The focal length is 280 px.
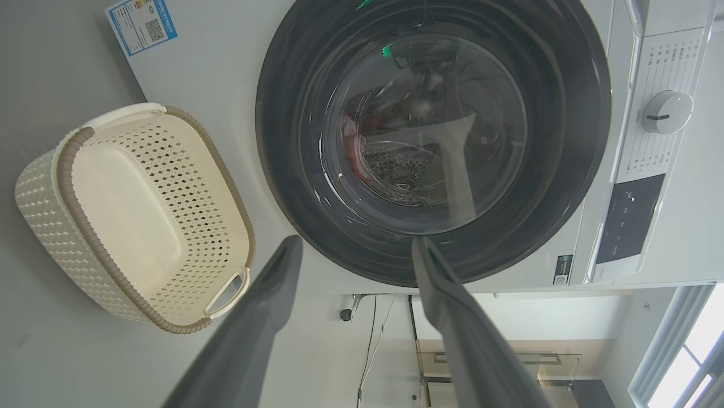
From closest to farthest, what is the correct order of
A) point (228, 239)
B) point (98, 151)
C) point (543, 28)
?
point (543, 28) < point (98, 151) < point (228, 239)

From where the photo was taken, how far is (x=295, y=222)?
434 mm

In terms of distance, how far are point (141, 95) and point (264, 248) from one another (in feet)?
1.00

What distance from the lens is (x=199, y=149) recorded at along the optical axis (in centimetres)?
40.4

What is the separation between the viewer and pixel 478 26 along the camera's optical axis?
0.30 m

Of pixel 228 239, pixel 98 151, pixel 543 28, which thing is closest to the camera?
pixel 543 28

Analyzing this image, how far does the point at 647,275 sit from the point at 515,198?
0.940 feet

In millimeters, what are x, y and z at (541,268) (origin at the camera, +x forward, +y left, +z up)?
(444, -293, -77)

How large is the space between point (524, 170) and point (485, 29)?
179mm

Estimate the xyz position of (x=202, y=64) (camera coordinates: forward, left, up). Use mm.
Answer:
(373, 222, 218)

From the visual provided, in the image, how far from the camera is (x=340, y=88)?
1.255ft

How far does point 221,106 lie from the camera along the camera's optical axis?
0.40 m

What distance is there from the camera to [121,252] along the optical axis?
0.42 m

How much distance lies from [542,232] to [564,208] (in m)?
0.04

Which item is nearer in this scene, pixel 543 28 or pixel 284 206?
pixel 543 28

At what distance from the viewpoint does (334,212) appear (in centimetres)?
45.2

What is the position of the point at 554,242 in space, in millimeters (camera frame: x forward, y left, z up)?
(415, -294, -31)

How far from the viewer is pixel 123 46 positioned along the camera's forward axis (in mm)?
370

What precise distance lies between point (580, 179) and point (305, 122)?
368 millimetres

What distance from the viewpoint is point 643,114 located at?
1.021 feet

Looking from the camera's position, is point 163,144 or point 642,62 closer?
point 642,62

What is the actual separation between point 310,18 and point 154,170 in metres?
0.32
